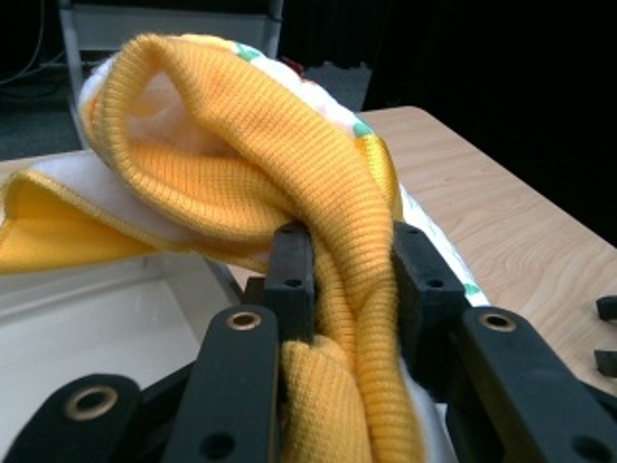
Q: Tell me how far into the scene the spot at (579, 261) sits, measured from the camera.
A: 0.470m
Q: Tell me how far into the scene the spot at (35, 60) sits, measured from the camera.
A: 1.604m
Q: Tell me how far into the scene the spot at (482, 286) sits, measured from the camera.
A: 0.405m
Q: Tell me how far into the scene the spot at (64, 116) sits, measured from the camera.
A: 1.513m
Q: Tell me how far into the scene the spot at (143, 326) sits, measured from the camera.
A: 0.292m
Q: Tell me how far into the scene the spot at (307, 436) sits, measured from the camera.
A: 0.063m
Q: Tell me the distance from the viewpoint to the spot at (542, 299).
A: 0.410m
